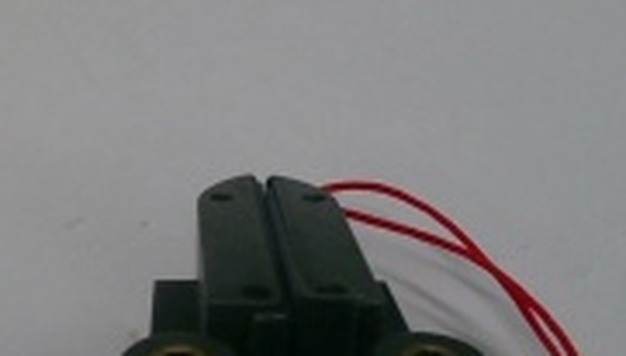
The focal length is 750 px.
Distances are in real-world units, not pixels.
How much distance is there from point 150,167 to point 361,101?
4.8 cm

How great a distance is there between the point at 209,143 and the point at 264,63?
0.026 meters

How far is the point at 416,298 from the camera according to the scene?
0.135m

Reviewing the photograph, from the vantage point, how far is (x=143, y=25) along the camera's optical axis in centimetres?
16.8

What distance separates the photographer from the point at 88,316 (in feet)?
0.404

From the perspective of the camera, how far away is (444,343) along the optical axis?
0.077 meters

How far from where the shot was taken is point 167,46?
16.5 centimetres

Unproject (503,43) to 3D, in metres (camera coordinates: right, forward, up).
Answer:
(0.042, 0.180, 0.031)

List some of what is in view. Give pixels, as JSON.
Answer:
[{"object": "thin red wire", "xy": [506, 285]}]

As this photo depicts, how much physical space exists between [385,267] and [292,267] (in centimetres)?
5.8

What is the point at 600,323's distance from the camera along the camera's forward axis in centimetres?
13.9

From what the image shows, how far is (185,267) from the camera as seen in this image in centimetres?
13.2

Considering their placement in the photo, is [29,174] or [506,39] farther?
[506,39]

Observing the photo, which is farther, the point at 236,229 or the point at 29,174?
the point at 29,174

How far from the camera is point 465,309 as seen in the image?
136mm

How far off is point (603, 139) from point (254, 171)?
0.074m

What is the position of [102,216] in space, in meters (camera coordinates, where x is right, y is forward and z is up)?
(-0.039, 0.136, -0.007)
